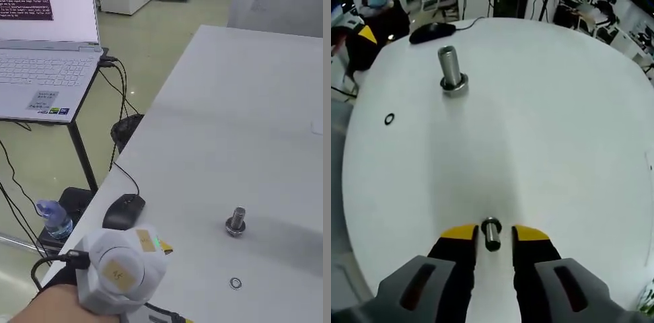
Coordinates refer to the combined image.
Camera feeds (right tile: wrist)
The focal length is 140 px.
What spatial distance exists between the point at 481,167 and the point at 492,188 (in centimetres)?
2.4

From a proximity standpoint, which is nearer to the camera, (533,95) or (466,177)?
(466,177)

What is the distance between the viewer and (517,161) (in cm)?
14.9

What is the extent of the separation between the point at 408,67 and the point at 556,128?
0.861ft

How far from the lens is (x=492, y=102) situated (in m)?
0.17

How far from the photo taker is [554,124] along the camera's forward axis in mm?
163

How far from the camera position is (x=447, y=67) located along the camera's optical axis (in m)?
0.12

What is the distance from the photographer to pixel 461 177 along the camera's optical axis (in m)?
0.14

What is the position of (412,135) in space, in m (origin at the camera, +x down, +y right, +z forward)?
(-0.032, -0.096, 0.152)

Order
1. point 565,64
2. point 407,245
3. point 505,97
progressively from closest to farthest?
point 407,245 → point 505,97 → point 565,64

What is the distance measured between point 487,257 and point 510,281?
4.4 cm

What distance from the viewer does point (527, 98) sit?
170mm

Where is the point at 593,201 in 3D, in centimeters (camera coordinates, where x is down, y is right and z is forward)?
(4.9, 12.7, 14.2)

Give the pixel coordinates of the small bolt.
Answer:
(491, 229)

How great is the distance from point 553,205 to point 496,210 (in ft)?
0.20

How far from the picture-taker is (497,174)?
14.6cm

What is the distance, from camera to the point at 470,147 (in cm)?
15.1

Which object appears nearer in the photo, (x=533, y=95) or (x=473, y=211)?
(x=473, y=211)
